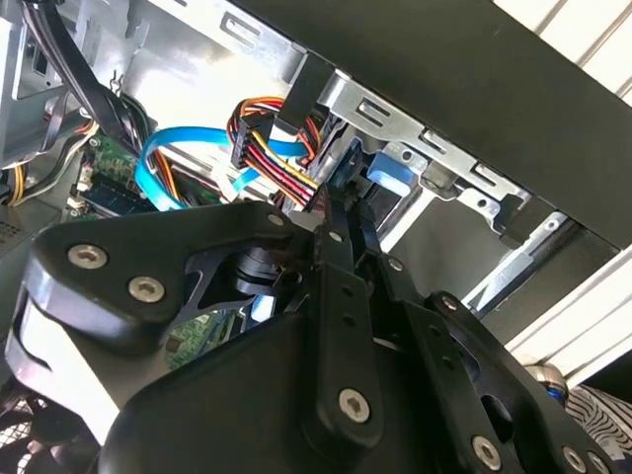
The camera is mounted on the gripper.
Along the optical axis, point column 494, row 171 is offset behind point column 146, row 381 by 6.5 centimetres.
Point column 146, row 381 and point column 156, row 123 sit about 28.1 centimetres from each other.
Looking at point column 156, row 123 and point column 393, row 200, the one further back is point column 156, row 123.
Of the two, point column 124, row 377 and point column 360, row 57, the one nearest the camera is point column 124, row 377.
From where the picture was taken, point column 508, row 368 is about 10.3 centimetres away.
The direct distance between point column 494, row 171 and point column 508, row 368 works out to 6.5 centimetres.
